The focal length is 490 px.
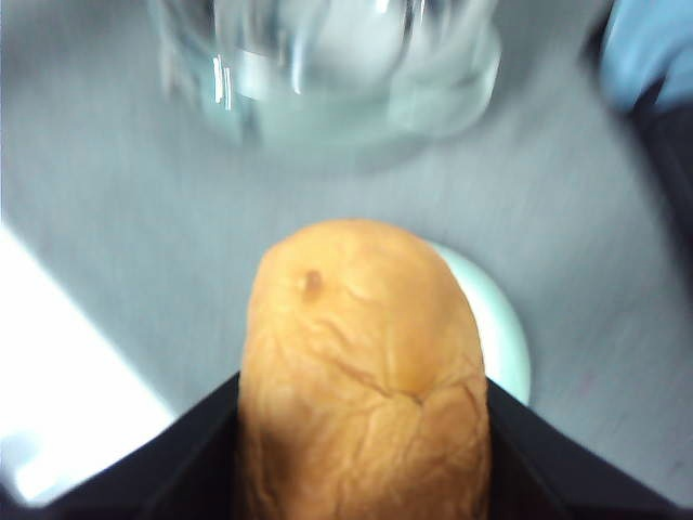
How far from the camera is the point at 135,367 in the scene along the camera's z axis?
39.1 cm

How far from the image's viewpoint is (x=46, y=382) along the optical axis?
0.389 metres

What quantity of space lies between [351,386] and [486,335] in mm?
316

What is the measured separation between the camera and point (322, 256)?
98 millimetres

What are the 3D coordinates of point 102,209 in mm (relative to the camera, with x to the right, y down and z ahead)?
(-214, -41, 415)

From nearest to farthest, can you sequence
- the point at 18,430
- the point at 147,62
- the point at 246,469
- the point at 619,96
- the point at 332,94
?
the point at 246,469 < the point at 332,94 < the point at 18,430 < the point at 619,96 < the point at 147,62

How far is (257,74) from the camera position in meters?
0.293

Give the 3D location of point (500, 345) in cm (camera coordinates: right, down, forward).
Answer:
(11.1, 6.6, 37.7)

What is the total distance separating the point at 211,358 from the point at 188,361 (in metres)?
0.018

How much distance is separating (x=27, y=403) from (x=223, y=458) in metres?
0.385

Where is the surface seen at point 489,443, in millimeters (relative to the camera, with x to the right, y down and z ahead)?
(25, 34, 91)

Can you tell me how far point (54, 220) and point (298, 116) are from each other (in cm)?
24.6

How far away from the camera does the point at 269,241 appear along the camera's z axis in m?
0.410

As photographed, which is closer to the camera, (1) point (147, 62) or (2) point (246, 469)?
(2) point (246, 469)

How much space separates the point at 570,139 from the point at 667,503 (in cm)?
41.0

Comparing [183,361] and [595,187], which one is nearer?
[183,361]

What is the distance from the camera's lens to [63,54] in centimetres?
44.1

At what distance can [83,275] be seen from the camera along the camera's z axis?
405 mm

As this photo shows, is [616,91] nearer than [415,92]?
No

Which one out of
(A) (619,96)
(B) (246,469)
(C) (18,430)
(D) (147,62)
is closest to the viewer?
(B) (246,469)

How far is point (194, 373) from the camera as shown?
1.281 feet

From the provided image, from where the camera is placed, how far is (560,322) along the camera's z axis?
0.398 meters
